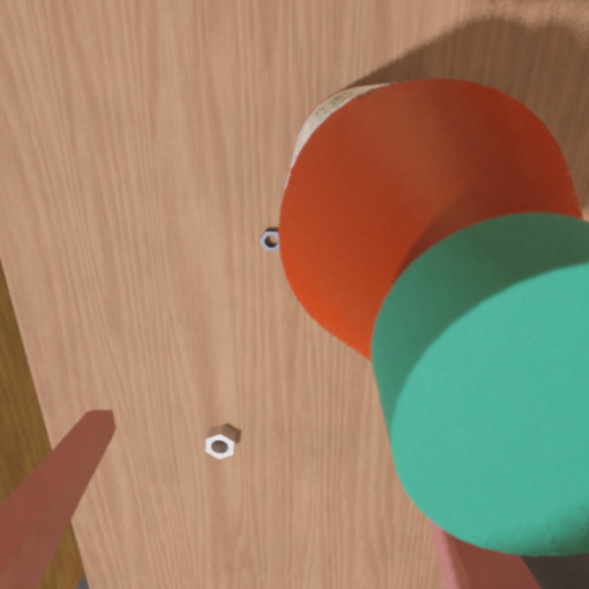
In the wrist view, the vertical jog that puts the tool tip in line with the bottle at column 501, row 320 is 6 centimetres up.
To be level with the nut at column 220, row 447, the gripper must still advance 11 centimetres.
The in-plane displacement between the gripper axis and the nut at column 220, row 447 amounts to 4 centimetres to the left and 12 centimetres down.
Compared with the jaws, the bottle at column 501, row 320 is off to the right.
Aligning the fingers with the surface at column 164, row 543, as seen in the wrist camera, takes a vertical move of 21 centimetres down.
